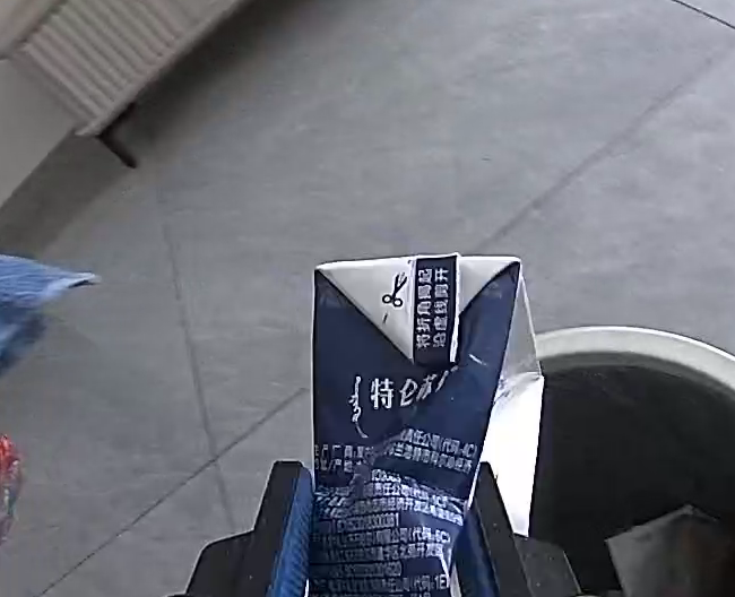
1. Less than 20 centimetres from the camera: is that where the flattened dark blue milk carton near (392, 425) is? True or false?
True.
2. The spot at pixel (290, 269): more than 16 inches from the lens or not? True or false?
True.
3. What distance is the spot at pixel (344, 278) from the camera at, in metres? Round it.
0.12 metres.
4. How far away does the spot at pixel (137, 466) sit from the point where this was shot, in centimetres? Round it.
88 centimetres.
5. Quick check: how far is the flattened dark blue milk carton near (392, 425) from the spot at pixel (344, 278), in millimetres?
26 millimetres.
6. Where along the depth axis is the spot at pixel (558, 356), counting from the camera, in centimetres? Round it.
30 centimetres.
